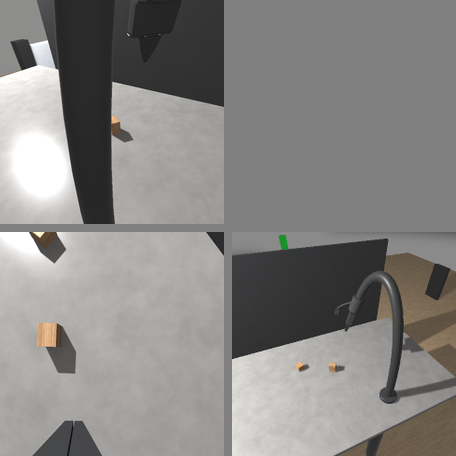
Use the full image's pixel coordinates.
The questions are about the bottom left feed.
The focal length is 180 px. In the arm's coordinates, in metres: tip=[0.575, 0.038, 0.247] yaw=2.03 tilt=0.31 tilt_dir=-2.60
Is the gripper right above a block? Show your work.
Block: pixel (49, 335)
Going straight down, the gripper lands at: (92, 371)
Offset right in the picture ≈ -0.070 m
Offset up in the picture ≈ 0.065 m
Picture right, in the arm's axes = (cos(yaw), sin(yaw)) = (cos(2.03), sin(2.03)) = (-0.443, 0.896)
Picture up, in the arm's axes = (-sin(yaw), cos(yaw)) = (-0.896, -0.443)
Move = offset right × picture right + offset up × picture up = -0.070 × (-0.443, 0.896) + 0.065 × (-0.896, -0.443) = (-0.027, -0.092) m
Target = tip + move = (0.575, 0.038) + (-0.027, -0.092) = (0.548, -0.054) m
Distance to move = √((-0.027)² + (-0.092)²) = 0.096 m
Lined up (within 0.02 m)? 0.096 ≥ 0.02, so no
